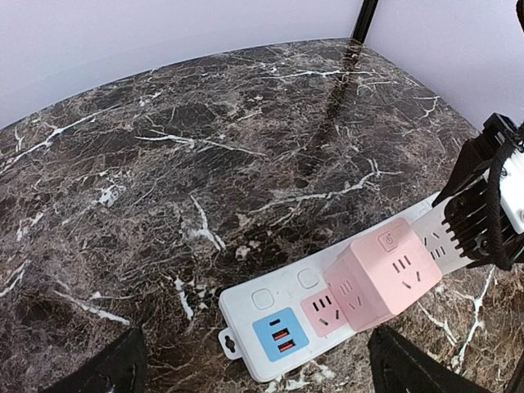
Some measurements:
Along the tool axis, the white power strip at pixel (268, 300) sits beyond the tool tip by 9.5 centimeters.
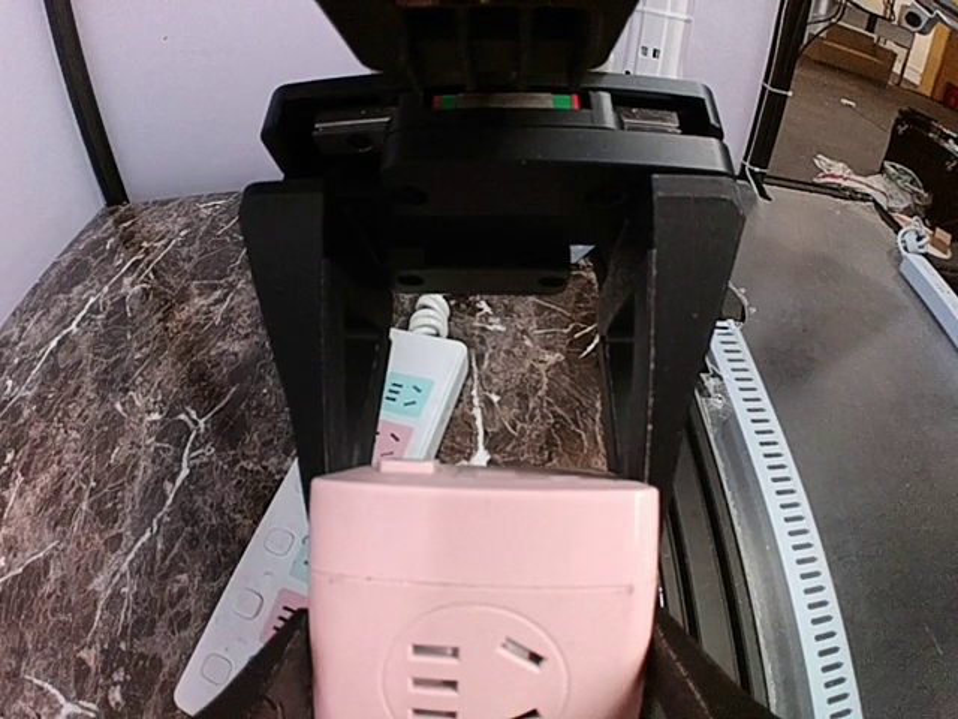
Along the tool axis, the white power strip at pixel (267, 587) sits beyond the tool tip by 11.4 centimeters.
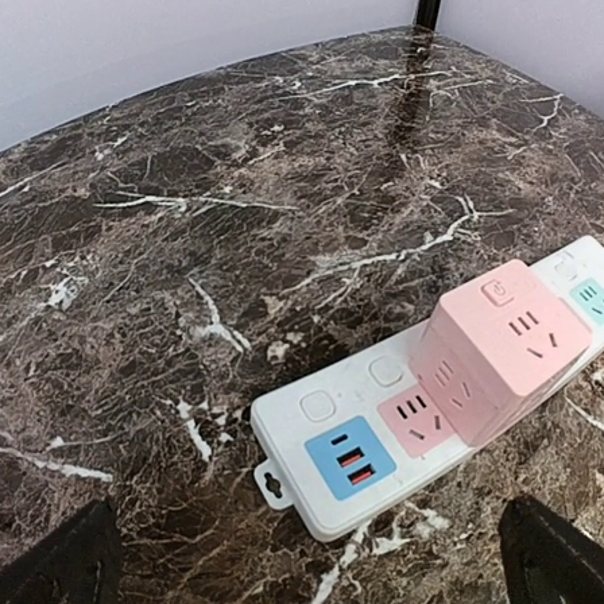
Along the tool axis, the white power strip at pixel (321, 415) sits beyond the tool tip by 11.5 centimeters.
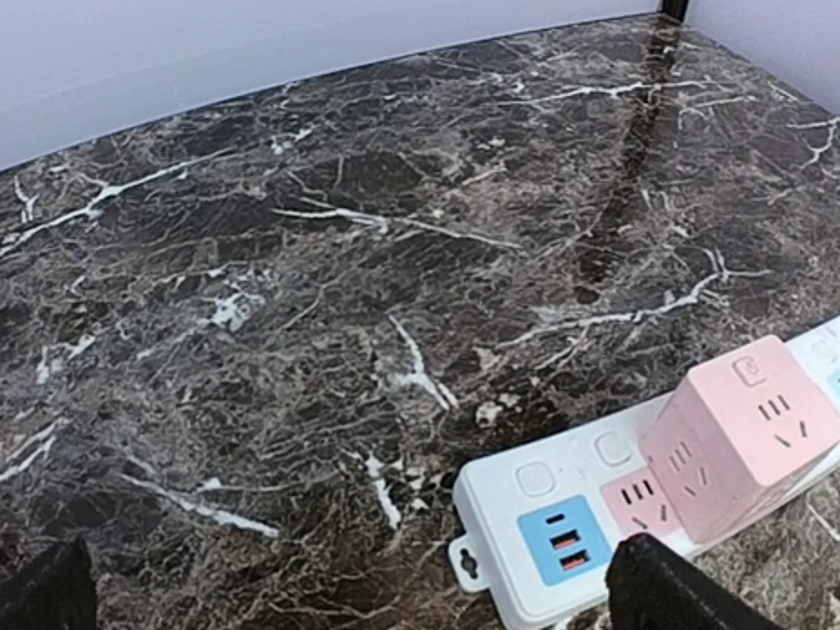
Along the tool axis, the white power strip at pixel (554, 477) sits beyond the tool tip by 12.7 centimeters.
